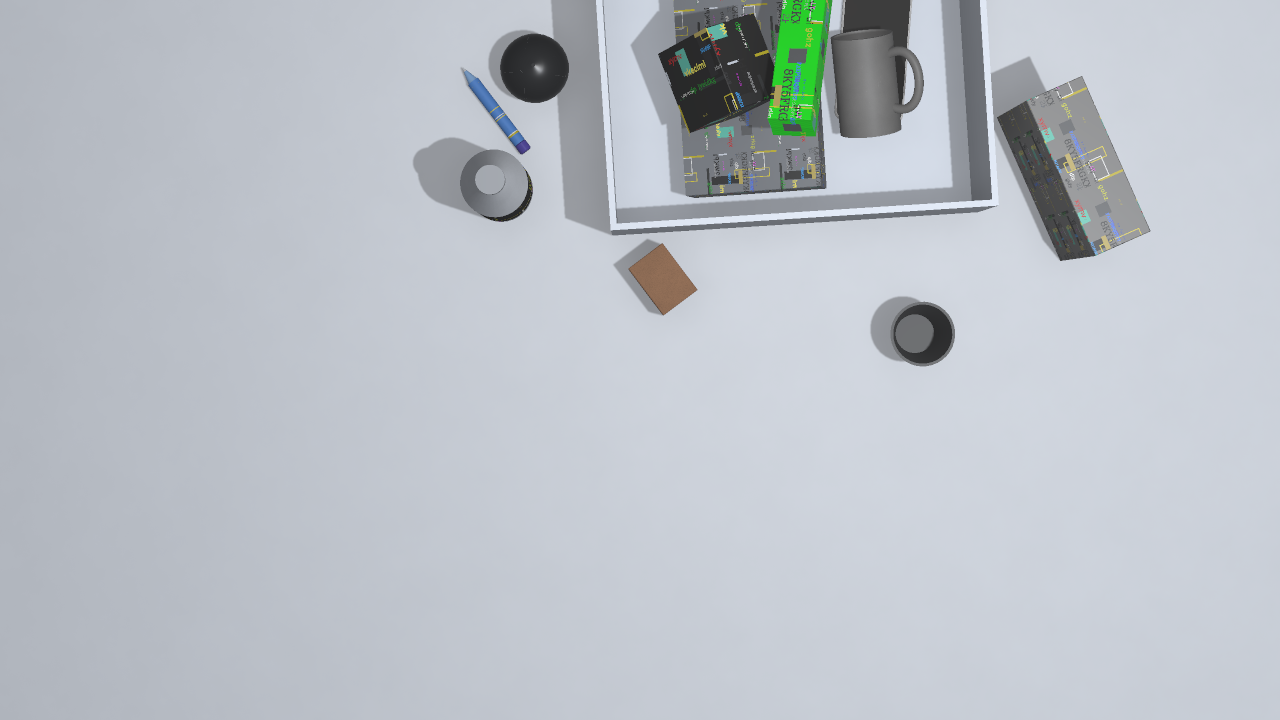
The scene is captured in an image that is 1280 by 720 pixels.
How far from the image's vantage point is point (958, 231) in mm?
2914

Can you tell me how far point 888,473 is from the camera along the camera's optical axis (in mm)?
2918

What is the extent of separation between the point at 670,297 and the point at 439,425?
29.4 cm

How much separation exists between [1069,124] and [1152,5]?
0.296m

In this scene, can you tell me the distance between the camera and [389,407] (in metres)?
2.917

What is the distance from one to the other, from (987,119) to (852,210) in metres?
0.167

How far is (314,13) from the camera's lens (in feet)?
9.551

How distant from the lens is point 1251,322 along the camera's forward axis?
2916mm

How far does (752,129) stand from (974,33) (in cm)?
25.4

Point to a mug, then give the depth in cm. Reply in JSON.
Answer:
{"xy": [871, 82], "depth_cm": 282.9}

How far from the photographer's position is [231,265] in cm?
291.5

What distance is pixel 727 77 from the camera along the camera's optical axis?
8.946ft

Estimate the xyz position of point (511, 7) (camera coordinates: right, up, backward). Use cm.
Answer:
(-14.0, 38.4, -291.1)

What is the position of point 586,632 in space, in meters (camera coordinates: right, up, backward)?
(-0.059, -0.298, -2.921)

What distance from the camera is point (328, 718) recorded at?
2922 millimetres
